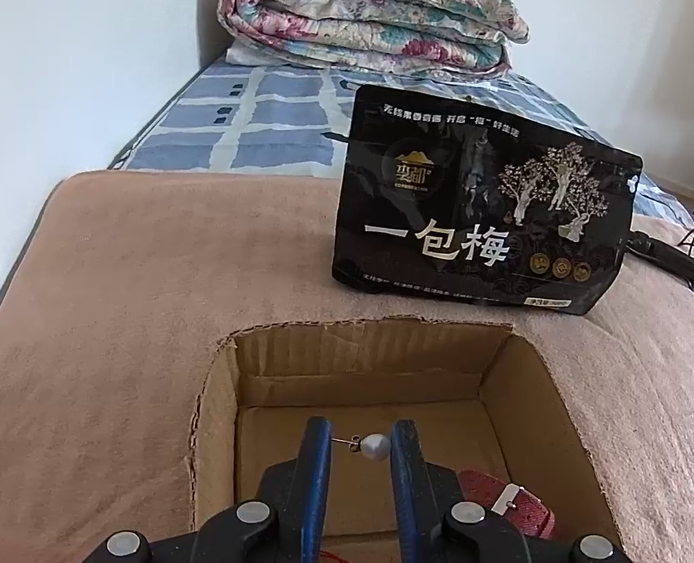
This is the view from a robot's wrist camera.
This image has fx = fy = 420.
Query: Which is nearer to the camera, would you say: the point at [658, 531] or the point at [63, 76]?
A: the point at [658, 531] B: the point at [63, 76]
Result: A
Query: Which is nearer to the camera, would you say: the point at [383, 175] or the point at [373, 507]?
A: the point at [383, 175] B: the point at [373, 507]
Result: B
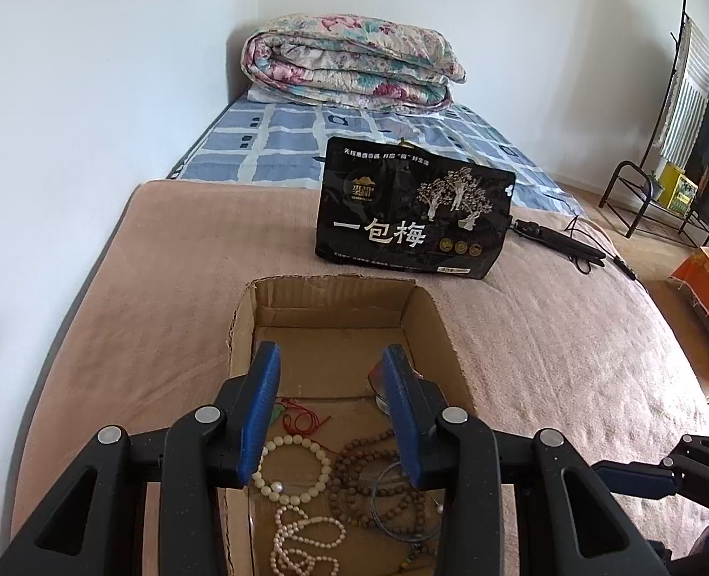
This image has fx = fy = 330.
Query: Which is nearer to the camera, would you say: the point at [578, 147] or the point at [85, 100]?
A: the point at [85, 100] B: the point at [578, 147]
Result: A
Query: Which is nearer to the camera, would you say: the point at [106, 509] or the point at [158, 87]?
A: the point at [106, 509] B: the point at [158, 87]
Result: A
